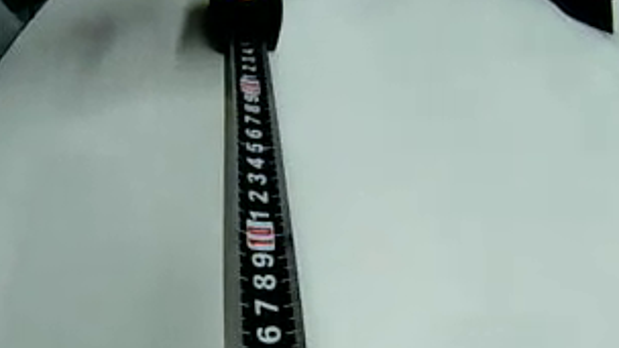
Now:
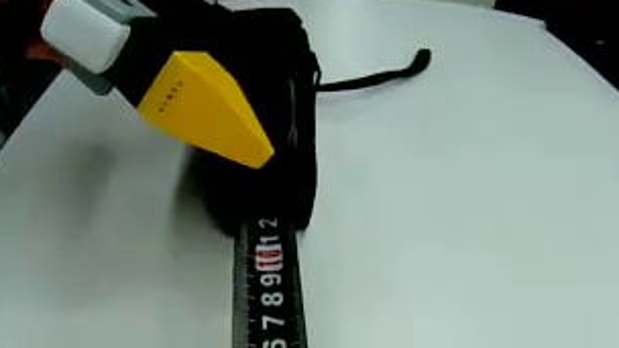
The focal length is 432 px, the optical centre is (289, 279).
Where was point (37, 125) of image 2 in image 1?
[54, 10]
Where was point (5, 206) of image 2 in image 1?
[31, 64]
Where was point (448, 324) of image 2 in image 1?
[381, 103]
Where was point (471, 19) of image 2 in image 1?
out of view
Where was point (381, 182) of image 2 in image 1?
[333, 31]
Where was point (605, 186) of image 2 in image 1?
[518, 48]
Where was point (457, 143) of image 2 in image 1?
[393, 13]
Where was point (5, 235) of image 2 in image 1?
[35, 79]
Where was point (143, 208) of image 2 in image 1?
[152, 50]
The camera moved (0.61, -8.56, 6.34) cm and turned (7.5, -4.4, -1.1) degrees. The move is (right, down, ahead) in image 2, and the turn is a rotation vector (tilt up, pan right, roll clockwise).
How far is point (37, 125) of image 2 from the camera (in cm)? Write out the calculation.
Same point in image 1: (54, 10)
Lens distortion: too large to triangulate
Estimated depth ≈ 28.4 cm
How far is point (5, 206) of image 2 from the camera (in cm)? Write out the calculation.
Same point in image 1: (31, 64)
Lens distortion: too large to triangulate
Estimated depth ≈ 22.5 cm
